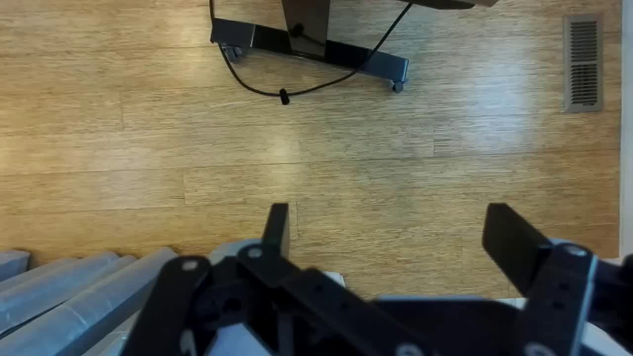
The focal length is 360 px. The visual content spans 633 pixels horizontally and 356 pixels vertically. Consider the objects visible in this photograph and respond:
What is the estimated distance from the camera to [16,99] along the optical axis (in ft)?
3.716

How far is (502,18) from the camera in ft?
3.634

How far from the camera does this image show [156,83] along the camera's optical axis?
1124 mm

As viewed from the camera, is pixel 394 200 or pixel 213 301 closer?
pixel 213 301

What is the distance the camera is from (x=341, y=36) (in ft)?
3.621

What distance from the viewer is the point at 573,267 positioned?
0.107 metres

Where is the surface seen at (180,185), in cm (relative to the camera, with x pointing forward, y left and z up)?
(114.8, 43.6, -1.9)

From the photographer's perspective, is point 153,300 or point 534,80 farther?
point 534,80

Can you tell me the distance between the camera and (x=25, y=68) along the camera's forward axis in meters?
1.128

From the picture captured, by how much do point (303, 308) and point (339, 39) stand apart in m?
1.117

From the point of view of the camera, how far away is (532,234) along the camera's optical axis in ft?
0.424

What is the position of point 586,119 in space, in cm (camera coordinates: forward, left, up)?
(111.4, -82.2, 18.5)

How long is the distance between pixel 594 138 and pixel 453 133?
43.1 cm

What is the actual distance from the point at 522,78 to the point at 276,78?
2.473 ft

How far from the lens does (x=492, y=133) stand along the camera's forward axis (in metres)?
1.119

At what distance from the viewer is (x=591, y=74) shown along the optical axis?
1106 mm

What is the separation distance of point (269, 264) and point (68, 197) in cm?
129.8

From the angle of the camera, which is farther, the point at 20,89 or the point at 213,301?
the point at 20,89

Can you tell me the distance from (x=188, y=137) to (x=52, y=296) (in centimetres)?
54.3

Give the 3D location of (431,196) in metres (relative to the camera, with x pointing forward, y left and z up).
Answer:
(1.141, -0.355, -0.053)

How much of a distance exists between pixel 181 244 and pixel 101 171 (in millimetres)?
337
